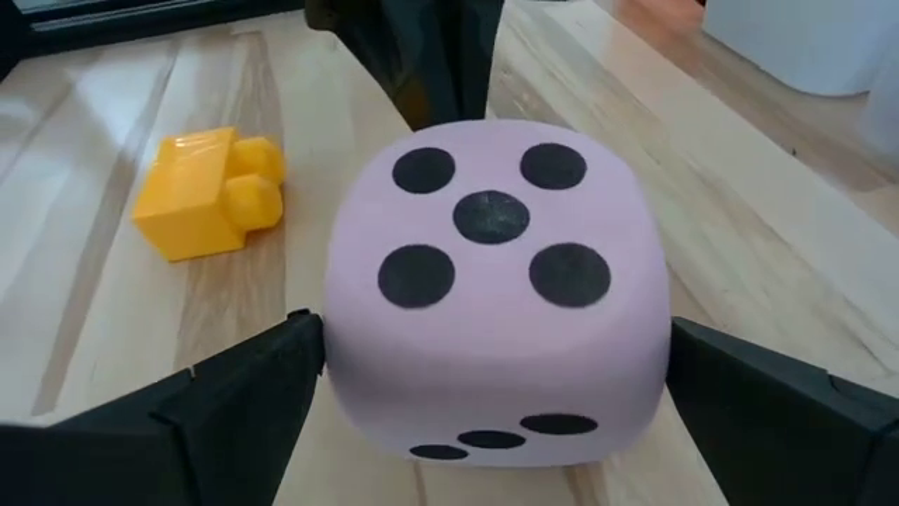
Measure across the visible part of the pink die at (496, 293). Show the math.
True span ≈ 7.4 cm
Edges: (326, 293), (667, 293)
Span in the image = 667 - 326 = 341 px
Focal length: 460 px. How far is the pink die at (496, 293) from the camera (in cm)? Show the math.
Depth = focal length · true span / span in the image = 460 · 7.4 / 341 = 10.0 cm
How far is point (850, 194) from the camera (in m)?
0.21
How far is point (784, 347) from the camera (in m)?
0.17
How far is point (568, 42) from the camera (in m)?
0.34
